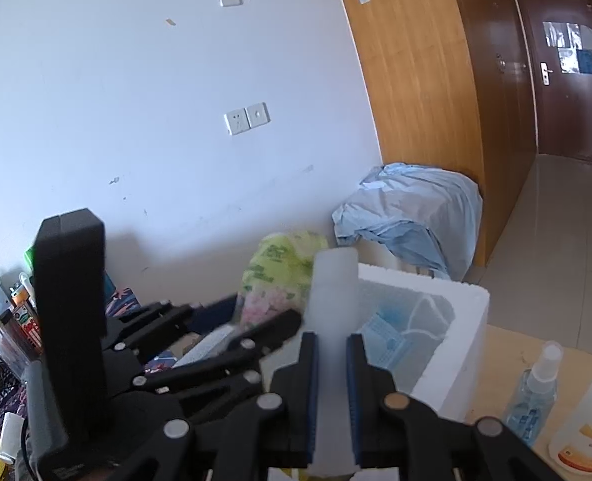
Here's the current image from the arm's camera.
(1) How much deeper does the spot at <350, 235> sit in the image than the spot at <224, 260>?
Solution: The distance from the camera to the spot at <350, 235> exceeds that to the spot at <224, 260> by 8.4 inches.
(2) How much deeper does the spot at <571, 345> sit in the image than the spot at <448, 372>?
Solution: The distance from the camera to the spot at <571, 345> exceeds that to the spot at <448, 372> by 27.6 inches.
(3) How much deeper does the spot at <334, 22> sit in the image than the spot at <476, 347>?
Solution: The distance from the camera to the spot at <334, 22> exceeds that to the spot at <476, 347> by 42.3 inches.
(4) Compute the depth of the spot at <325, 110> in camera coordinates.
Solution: Along the camera's viewing axis, the spot at <325, 110> is 51.5 inches out.
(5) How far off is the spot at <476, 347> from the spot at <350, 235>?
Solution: The vector from the spot at <350, 235> to the spot at <476, 347> has a length of 46.7 inches.
